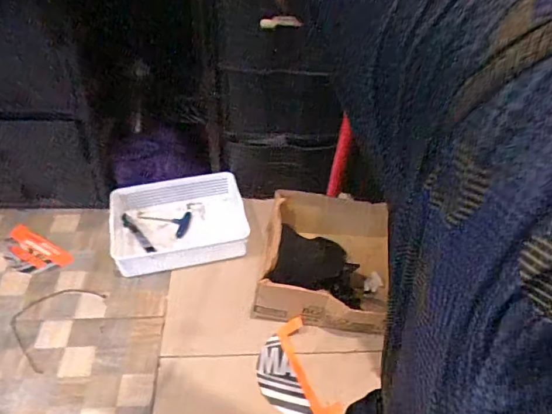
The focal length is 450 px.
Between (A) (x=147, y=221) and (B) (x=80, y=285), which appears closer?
(B) (x=80, y=285)

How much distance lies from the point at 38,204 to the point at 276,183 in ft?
2.148

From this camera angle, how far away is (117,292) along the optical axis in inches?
41.35

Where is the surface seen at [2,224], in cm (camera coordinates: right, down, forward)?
(-72.2, 4.5, 118.1)

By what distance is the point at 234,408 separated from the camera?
2.898 ft

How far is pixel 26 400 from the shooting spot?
0.870 meters

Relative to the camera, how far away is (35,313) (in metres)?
1.004

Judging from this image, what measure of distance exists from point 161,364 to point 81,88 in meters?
0.615

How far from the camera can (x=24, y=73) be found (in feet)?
3.143

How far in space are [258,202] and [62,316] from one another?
56.5cm

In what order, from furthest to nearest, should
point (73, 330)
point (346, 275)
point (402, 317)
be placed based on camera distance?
point (346, 275) → point (73, 330) → point (402, 317)

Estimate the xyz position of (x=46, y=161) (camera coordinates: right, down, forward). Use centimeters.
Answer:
(-58.9, -11.8, 115.0)

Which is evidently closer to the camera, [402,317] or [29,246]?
[402,317]

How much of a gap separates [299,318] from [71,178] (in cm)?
70.7

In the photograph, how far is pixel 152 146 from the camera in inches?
44.88

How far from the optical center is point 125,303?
3.388 feet

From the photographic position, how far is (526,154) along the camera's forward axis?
0.182 metres

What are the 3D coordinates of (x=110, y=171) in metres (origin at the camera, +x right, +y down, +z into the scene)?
(-0.440, -0.094, 1.189)

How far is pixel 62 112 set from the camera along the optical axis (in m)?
1.046

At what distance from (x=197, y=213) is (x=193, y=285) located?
22.4 cm

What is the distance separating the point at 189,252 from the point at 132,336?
224mm

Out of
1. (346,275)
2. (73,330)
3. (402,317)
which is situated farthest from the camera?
(346,275)

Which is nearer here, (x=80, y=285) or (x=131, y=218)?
(x=80, y=285)
